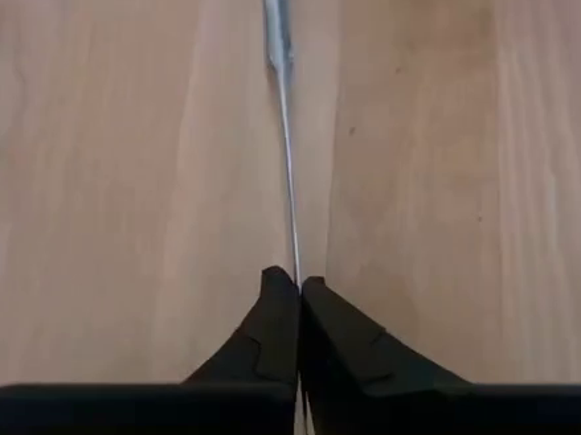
Find the distance between the point at x=565, y=69 and the camera.
1. 25.5 centimeters 2. 12.9 centimeters
2.
The point at x=567, y=329 is how far from the point at x=565, y=69?
1. 7.4 centimeters 2. 11.1 centimeters
1.
7 centimeters — is the point at x=155, y=243 closer than that to the camera?
1. Yes 2. No
2.
What's the range from the camera to the point at x=469, y=131?
1. 12.5 centimeters 2. 26.8 centimeters
1.
Compute the depth of the point at x=260, y=168 in camera coordinates.
1. 6.3 centimeters 2. 3.2 centimeters 3. 12.4 centimeters
3.
I'd like the distance from the camera to the point at x=560, y=222.
1. 5.9 centimeters 2. 11.9 centimeters
2.
How much is the distance from the point at x=469, y=131 to the point at x=560, y=222?
1. 0.4 centimeters 2. 3.5 centimeters 3. 0.9 centimeters 4. 1.7 centimeters
2.
